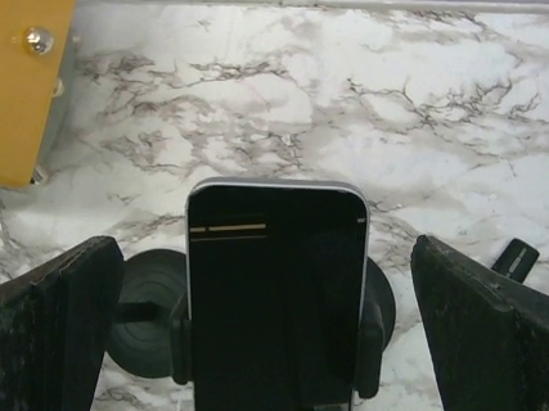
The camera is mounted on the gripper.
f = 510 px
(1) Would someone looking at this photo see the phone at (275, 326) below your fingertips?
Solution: Yes.
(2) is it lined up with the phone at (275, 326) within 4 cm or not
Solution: no
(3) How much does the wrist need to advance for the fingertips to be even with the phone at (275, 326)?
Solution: 0.3 in in the pointing direction.
